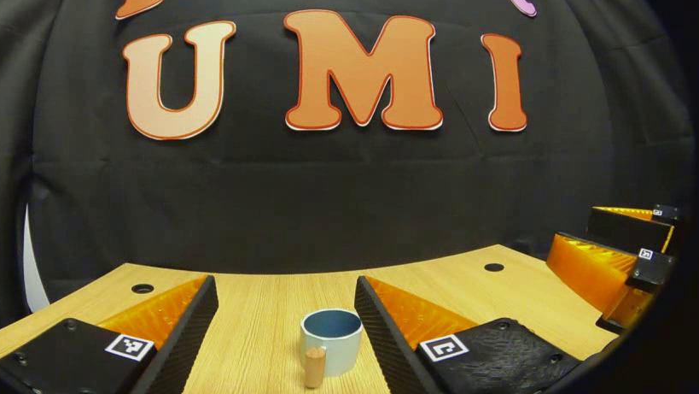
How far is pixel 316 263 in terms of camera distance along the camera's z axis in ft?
2.299

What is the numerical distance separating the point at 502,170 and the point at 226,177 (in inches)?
30.61

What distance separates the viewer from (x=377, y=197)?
700 millimetres

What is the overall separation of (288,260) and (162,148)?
46.4 centimetres

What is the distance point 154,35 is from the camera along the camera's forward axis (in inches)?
18.86

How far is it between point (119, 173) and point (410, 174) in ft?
2.575

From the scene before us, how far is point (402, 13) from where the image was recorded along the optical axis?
61.6cm

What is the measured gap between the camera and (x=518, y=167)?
2.435ft

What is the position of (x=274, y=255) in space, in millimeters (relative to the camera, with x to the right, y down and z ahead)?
(-186, 177, 674)

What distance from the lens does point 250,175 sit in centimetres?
62.3

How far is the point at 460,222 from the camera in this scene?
76.1cm

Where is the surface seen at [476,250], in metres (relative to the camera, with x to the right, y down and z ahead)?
(0.398, 0.195, 0.768)

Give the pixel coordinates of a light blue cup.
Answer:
(333, 339)

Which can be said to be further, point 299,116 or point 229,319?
point 299,116

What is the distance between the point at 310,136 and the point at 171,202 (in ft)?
1.332

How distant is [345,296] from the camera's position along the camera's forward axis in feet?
1.843
